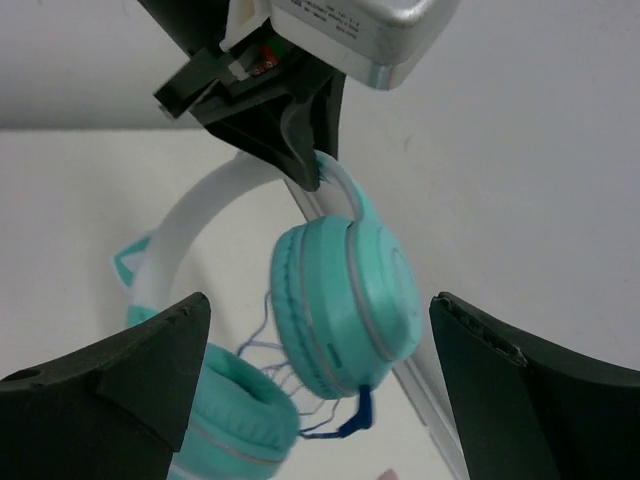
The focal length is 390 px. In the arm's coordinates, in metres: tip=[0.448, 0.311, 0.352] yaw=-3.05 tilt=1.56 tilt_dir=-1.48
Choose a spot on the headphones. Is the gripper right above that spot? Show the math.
Headphones: pixel (347, 312)
Spot straight below the gripper: (301, 328)
Offset right in the picture ≈ 0.015 m
Offset up in the picture ≈ 0.005 m
Picture right, in the arm's axes = (cos(yaw), sin(yaw)) = (cos(-3.05), sin(-3.05)) = (-0.996, -0.091)
Picture up, in the arm's axes = (-sin(yaw), cos(yaw)) = (0.091, -0.996)
Move = offset right * picture right + offset up * picture up = 0.015 * (-0.996, -0.091) + 0.005 * (0.091, -0.996) = (-0.014, -0.006) m
Goal = tip + move = (0.448, 0.311) + (-0.014, -0.006) = (0.434, 0.305) m
Length of the move = sqrt((-0.014)^2 + (-0.006)^2) = 0.015 m
Lined up (within 0.02 m)? 0.015 < 0.02, so yes
